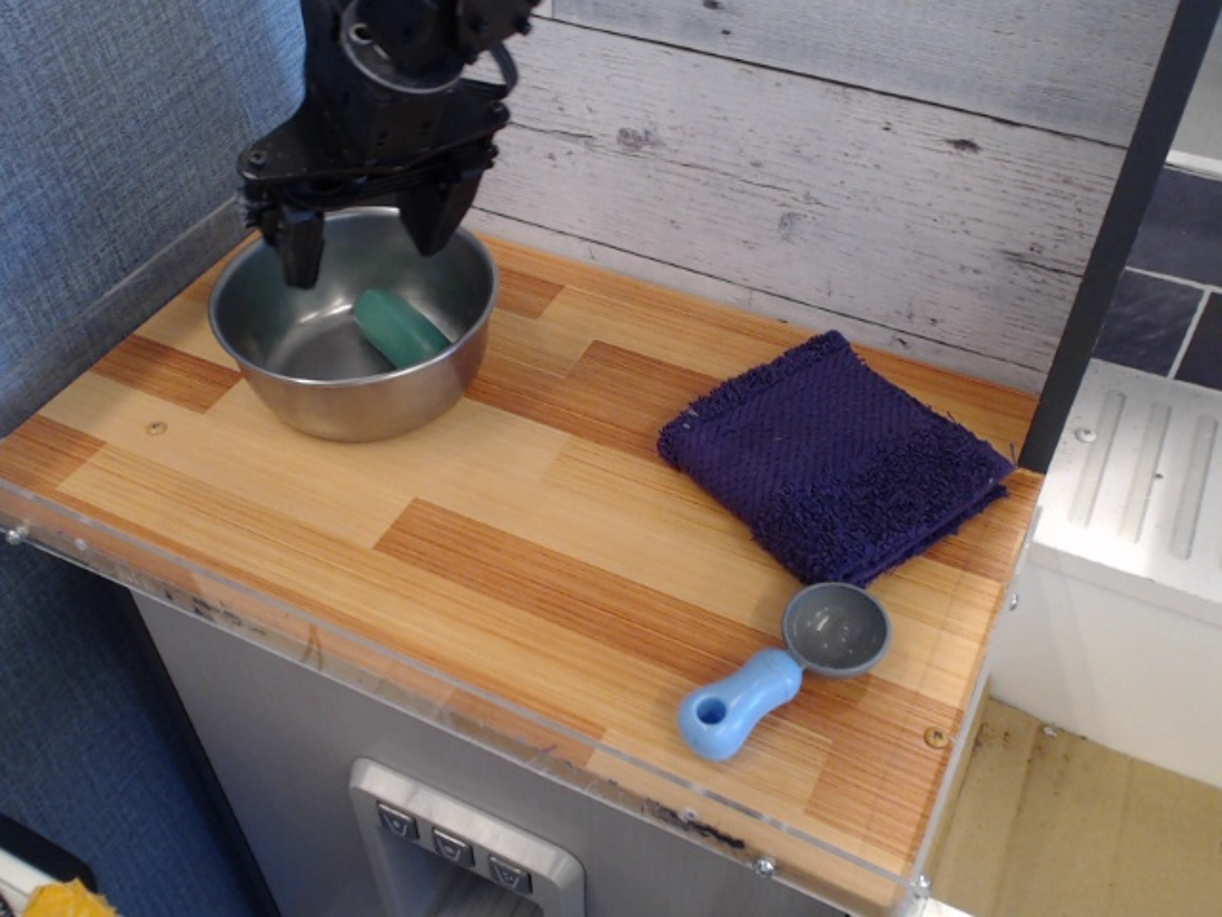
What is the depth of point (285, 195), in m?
0.394
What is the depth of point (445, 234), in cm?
45.7
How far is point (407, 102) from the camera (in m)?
0.375
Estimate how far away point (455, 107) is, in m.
0.420
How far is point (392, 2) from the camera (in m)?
0.343
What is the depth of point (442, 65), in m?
0.365
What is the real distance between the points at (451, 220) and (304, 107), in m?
0.073
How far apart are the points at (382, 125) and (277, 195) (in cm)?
4.6
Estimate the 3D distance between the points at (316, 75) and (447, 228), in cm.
8.0
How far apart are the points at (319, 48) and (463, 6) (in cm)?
7.8
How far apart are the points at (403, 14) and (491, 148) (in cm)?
10.1
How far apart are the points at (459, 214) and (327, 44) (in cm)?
8.7
